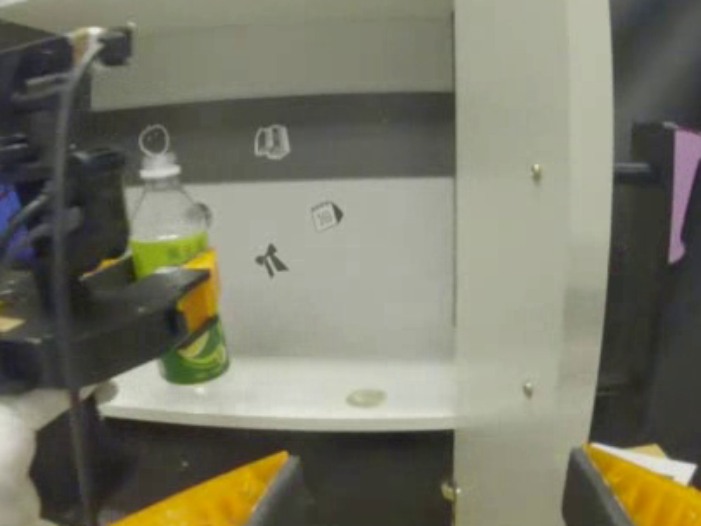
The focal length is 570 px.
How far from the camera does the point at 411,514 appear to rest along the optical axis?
2.119 ft

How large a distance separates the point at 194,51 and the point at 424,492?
2.380 feet

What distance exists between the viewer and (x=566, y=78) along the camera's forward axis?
15.8 cm

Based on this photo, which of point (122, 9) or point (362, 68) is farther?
point (362, 68)

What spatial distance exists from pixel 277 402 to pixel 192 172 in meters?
0.374

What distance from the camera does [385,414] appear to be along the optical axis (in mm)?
474

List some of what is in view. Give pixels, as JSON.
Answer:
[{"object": "bottle", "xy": [172, 220]}]

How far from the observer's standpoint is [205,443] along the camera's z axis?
781mm

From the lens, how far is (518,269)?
0.791ft

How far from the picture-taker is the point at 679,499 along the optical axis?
101 millimetres

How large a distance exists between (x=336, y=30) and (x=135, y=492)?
2.465 ft

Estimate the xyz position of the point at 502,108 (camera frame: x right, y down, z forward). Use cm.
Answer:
(7.3, -8.6, 25.3)

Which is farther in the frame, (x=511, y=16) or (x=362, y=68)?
(x=362, y=68)

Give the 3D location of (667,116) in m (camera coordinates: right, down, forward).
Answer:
(0.557, -0.296, 0.835)

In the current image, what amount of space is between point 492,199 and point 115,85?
613 mm

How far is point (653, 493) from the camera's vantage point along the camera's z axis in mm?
107

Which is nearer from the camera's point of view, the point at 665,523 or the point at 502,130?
the point at 665,523

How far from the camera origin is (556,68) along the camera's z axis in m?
0.168
